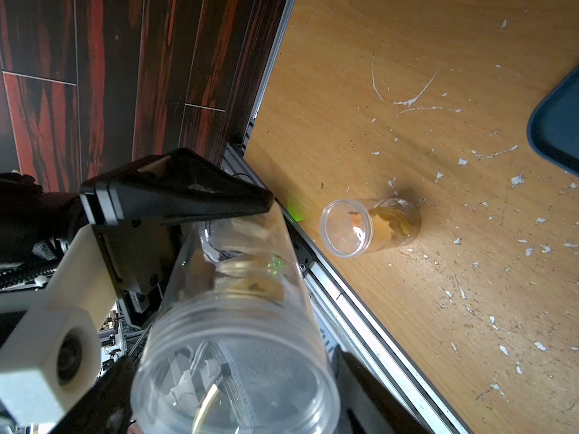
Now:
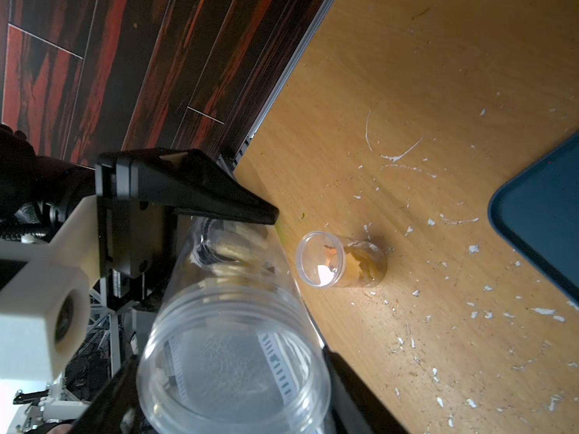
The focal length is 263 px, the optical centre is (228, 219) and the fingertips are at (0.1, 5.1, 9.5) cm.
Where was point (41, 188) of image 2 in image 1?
[47, 225]
